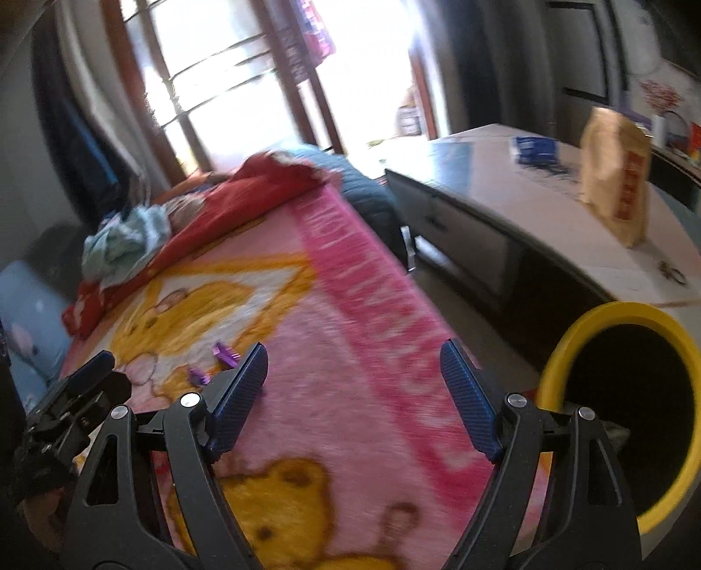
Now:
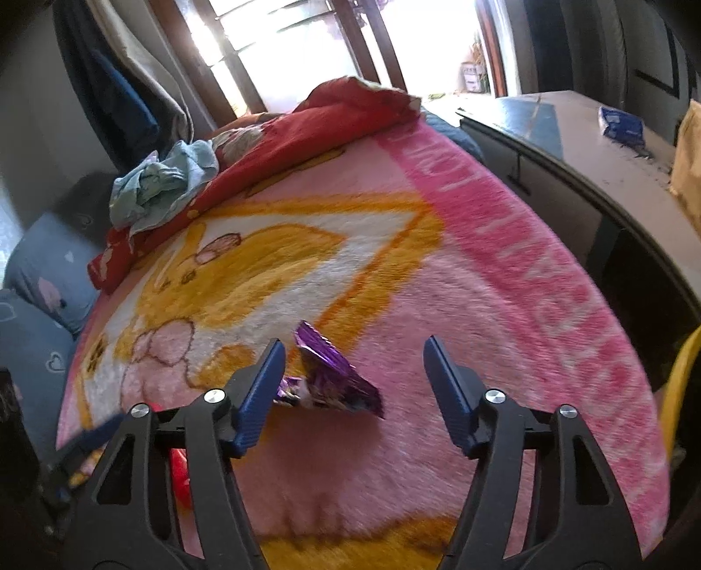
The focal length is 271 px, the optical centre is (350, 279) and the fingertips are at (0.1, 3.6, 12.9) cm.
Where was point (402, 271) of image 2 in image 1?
[285, 308]
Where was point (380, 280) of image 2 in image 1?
[271, 316]
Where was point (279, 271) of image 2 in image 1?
[212, 315]
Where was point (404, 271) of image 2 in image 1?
[286, 309]
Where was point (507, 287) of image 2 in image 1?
[351, 312]
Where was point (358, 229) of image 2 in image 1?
[263, 283]
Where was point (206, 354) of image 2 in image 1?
[165, 374]
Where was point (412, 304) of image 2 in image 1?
[288, 329]
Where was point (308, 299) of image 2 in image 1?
[229, 331]
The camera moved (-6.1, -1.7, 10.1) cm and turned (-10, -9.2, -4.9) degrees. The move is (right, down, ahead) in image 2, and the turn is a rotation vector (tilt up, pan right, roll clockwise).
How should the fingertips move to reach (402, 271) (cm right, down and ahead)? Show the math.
Same point in image 1: (285, 308)
Lens distortion: small
With the camera's turn undone = (285, 308) rotated by (10, 9.2, 4.9) degrees = (330, 257)
Disparity in x = 330 - 402 = -72 px
Pixels from centre = 330 - 350 = -20 px
Depth = (focal length × move right - pixels from centre × move ahead) / disparity = (271 × (-6.1) - (-20) × 10.1) / (-72) = (-1653.1 - (-202)) / (-72) = -1451.1 / (-72) = 20.2 cm
Right of the camera = (x - centre x) × depth / focal length = (402 - 350) × 20.2 / 271 = 3.9 cm
Down from the camera = (y - centre y) × depth / focal length = (271 - 279) × 20.2 / 271 = -0.6 cm
Offset = (right, down, depth) - fingertips = (3.9, -0.6, 20.2) - (0.1, 3.6, 12.9) = (3.8, -4.2, 7.3) cm
Is that point where the fingertips would close? no
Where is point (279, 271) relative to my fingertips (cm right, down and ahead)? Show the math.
Same point in image 1: (212, 315)
Lens distortion: too large to triangulate
Depth ≈ 23.6 cm
Right of the camera ≈ -6.4 cm
Down from the camera ≈ -0.7 cm
Offset = (right, down, depth) - fingertips = (-6.4, -0.7, 23.6) - (0.1, 3.6, 12.9) = (-6.5, -4.3, 10.7) cm
Is that point where the fingertips would close? no
